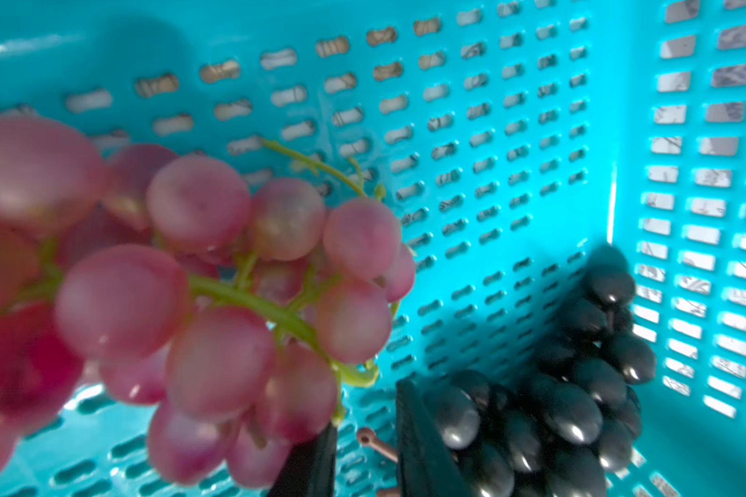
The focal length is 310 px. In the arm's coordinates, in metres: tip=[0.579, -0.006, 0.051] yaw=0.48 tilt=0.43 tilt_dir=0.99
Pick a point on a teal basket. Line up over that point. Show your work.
Teal basket: at (563, 93)
Going straight down, the gripper lands at: (340, 349)
Error right in the picture ≈ 0.087 m
Error up in the picture ≈ 0.085 m
Picture right, in the arm's axes = (cos(yaw), sin(yaw)) = (cos(0.48), sin(0.48)) = (0.887, 0.462)
Picture up, in the arm's axes = (-sin(yaw), cos(yaw)) = (-0.462, 0.887)
Move = error right × picture right + error up × picture up = 0.087 × (0.887, 0.462) + 0.085 × (-0.462, 0.887) = (0.038, 0.116) m
New position = tip + move = (0.579, -0.006) + (0.038, 0.116) = (0.617, 0.110) m
Length of the move = √(0.038² + 0.116²) = 0.122 m
Lined up before moving (within 0.02 m)? 0.122 ≥ 0.02, so no
